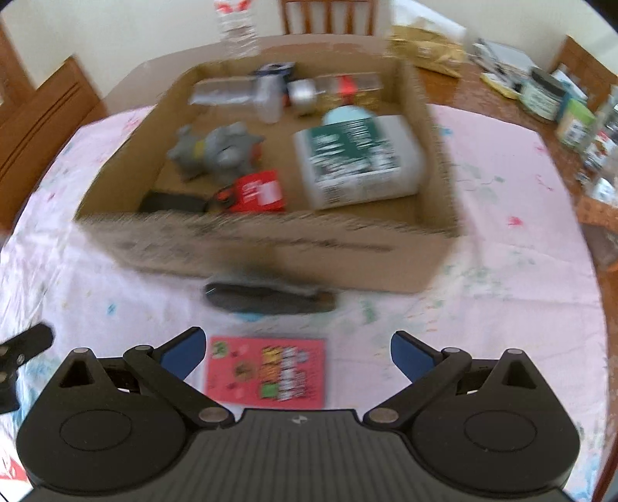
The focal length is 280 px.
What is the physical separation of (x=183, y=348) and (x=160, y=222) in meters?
0.080

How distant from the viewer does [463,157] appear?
0.852 feet

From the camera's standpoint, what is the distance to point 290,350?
17.9 cm

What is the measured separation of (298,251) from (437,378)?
10.4cm

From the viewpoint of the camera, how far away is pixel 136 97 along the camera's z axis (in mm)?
406

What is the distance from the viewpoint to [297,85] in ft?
0.821

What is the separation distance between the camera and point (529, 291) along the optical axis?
18.6 centimetres

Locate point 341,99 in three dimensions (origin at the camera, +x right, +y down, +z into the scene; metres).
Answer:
(0.043, -0.168, 0.255)

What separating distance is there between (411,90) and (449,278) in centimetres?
18.1

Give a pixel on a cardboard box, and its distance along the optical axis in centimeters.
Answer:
(270,248), 16.0 centimeters

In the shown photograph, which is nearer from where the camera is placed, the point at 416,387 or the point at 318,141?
the point at 416,387

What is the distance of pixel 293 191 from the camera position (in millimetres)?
234

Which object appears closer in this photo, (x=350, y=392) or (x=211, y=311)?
(x=350, y=392)

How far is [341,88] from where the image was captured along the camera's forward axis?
0.813 feet

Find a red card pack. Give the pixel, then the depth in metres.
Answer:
[267,372], 0.172 metres

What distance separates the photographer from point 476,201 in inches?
9.13

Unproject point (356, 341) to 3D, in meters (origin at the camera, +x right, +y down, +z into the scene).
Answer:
(0.038, 0.051, 0.187)

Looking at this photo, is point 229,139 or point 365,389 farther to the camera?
point 229,139

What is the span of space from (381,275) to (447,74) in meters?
0.423
